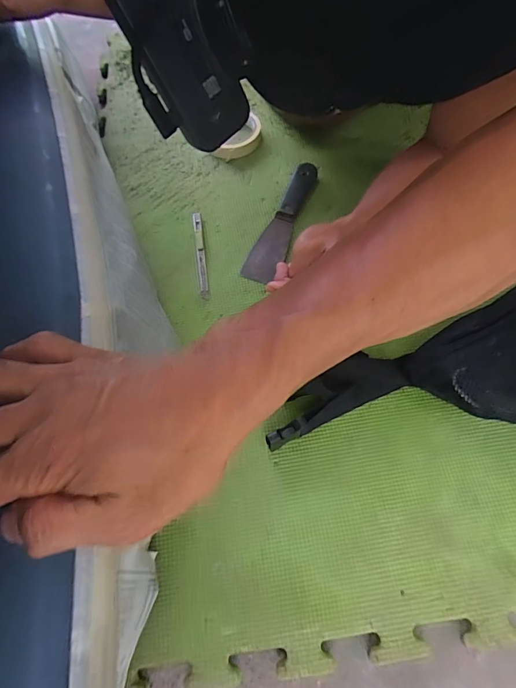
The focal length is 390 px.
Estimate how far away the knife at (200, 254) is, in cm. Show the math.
Opposite edges: (196, 212), (205, 297)
Actual size across the view ~ 11.2 cm
Apparent size = sqrt((205 - 196)**2 + (297 - 212)**2) = 85 px
Distance = focal length * actual size / apparent size = 390 * 11.2 / 85 = 51.4 cm
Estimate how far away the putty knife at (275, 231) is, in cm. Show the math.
Opposite edges: (317, 169), (252, 281)
Actual size across the view ~ 17.3 cm
Apparent size = sqrt((317 - 252)**2 + (281 - 169)**2) = 129 px
Distance = focal length * actual size / apparent size = 390 * 17.3 / 129 = 52.3 cm
